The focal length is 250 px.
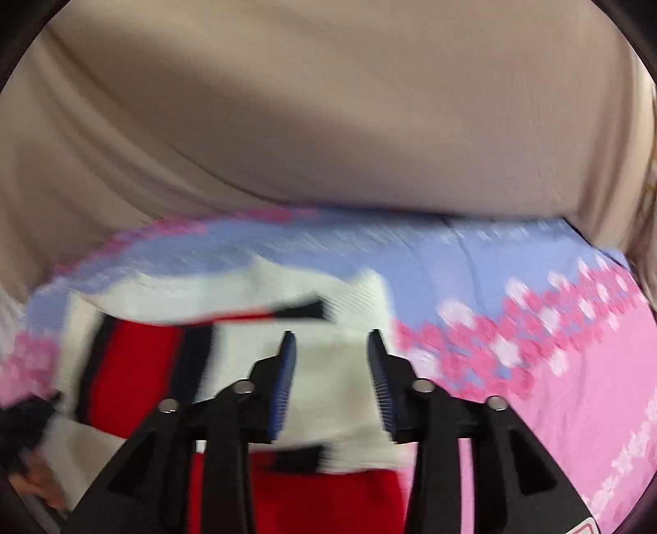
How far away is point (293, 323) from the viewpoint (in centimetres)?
21.6

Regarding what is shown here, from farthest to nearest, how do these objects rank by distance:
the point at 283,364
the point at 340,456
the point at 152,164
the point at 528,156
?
the point at 152,164 → the point at 528,156 → the point at 340,456 → the point at 283,364

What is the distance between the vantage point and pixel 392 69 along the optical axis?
153 millimetres

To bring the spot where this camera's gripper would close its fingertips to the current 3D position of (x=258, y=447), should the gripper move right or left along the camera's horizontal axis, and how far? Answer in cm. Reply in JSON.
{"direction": "left", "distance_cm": 5.7}

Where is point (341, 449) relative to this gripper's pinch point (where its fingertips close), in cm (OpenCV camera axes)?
(0.8, 9.0, 2.6)

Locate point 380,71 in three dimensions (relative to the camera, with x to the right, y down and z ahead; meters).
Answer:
(0.042, -0.168, 0.156)

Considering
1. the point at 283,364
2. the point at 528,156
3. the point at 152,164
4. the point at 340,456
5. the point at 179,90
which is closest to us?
the point at 283,364

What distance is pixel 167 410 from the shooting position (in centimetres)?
6.3

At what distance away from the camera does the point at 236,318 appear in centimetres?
22.9

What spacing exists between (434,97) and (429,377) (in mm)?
247

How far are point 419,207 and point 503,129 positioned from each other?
0.163 meters

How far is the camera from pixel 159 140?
24.3cm

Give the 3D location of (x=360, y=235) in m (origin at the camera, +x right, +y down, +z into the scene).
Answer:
(0.039, -0.053, 0.323)

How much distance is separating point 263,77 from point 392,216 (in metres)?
0.251

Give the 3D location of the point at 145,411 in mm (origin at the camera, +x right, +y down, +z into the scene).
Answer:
(-173, 126, 167)

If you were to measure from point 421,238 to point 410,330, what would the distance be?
0.422 feet

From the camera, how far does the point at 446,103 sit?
17.5cm

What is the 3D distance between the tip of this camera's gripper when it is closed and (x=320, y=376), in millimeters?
70

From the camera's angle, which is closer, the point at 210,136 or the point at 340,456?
the point at 340,456

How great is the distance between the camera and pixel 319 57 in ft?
0.478

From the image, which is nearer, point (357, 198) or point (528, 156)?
point (528, 156)

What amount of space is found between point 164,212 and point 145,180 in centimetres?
8.4

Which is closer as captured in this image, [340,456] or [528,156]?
[340,456]

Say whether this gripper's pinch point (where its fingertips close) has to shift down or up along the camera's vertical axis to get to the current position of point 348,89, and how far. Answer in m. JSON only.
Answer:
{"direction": "up", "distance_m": 0.196}

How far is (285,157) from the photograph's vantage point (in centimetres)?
27.1

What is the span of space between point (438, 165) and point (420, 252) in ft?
0.342

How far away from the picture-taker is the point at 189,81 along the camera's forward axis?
165 millimetres
